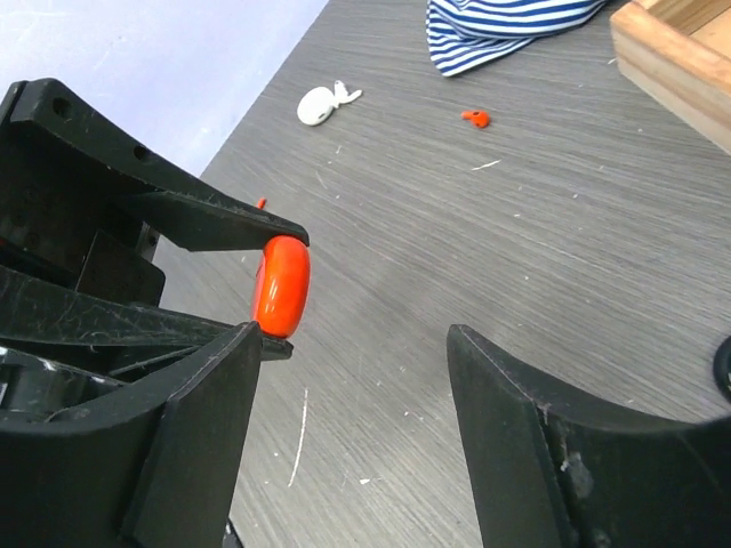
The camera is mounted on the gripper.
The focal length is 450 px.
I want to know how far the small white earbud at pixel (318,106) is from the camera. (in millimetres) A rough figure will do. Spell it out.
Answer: five hundred thirty-three millimetres
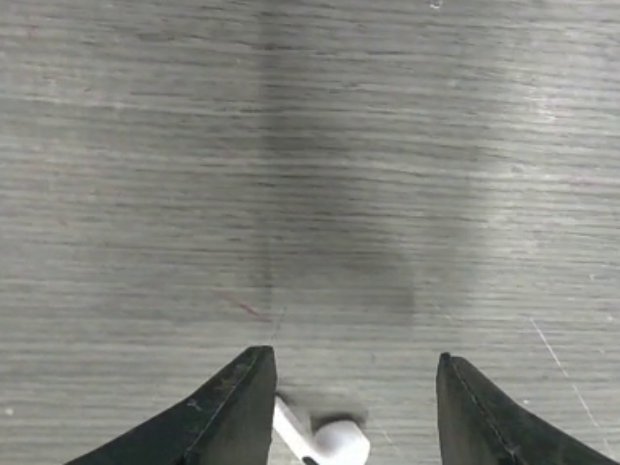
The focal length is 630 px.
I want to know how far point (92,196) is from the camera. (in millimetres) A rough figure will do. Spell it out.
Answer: one hundred forty-two millimetres
